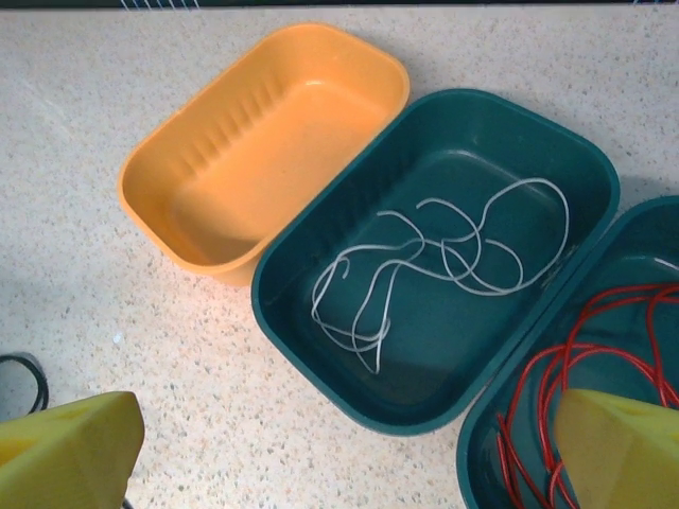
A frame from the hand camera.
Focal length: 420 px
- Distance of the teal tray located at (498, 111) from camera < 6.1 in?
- no
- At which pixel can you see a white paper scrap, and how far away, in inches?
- I can't spot any white paper scrap.
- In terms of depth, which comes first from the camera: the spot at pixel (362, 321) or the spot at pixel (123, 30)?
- the spot at pixel (362, 321)
